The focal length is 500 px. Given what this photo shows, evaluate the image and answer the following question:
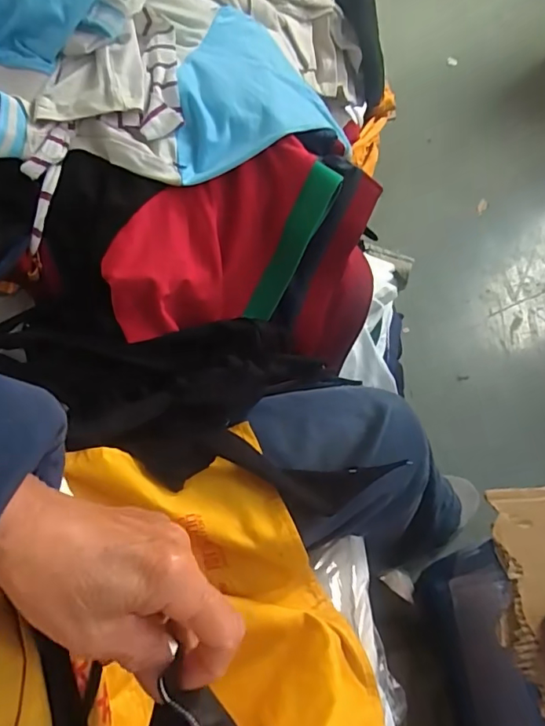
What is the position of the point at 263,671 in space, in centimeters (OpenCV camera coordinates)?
(-0.8, 21.6, 36.0)

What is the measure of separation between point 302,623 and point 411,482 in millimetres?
143

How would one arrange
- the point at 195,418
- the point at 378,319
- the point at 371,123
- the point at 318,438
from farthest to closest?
the point at 371,123, the point at 378,319, the point at 318,438, the point at 195,418

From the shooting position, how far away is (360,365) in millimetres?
579

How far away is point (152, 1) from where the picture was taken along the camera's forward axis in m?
0.434

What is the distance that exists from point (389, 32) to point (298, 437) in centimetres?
134.5

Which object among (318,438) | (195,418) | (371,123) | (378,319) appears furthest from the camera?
(371,123)

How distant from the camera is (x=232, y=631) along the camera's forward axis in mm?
230

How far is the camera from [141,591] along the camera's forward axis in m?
0.215

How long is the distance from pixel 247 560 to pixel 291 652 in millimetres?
71

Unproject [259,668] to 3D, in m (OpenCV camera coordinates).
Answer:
(-0.010, 0.216, 0.363)

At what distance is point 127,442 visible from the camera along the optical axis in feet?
1.188

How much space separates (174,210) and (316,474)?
0.231 metres

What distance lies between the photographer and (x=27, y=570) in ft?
0.677

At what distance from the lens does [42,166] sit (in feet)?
1.223

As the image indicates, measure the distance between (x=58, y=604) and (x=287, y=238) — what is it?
12.56 inches

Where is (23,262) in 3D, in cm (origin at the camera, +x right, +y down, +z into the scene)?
(-20.2, -8.1, 39.2)

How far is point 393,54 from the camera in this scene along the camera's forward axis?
53.15 inches

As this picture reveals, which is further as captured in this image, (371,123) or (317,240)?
(371,123)

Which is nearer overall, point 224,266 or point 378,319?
point 224,266

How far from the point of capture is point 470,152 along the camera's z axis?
48.79 inches

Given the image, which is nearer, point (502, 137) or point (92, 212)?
point (92, 212)

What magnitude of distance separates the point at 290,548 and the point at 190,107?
34.7 cm
